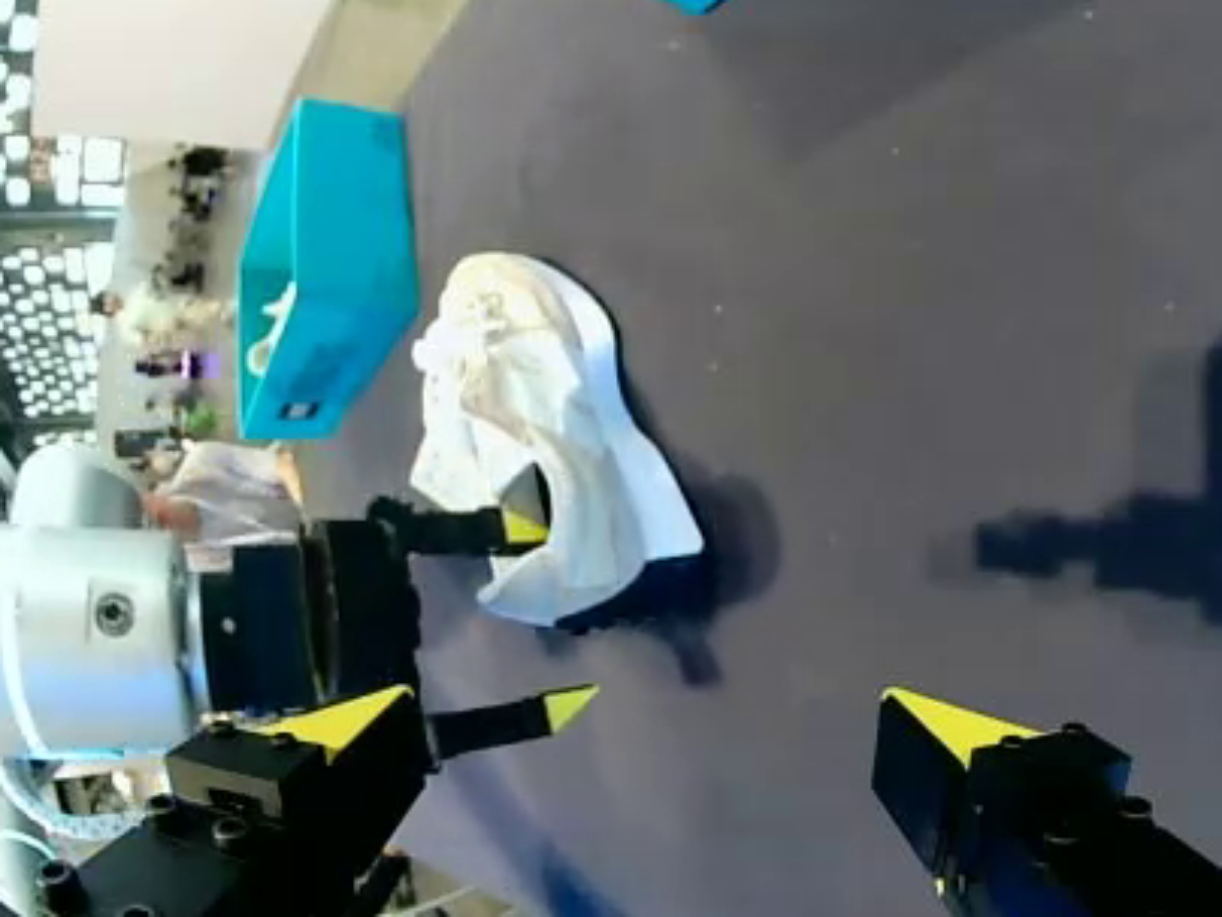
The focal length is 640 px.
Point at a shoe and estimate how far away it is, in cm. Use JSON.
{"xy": [539, 431], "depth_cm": 34.3}
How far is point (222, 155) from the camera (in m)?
5.812
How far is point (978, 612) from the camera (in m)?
0.253
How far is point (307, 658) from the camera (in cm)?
21.6
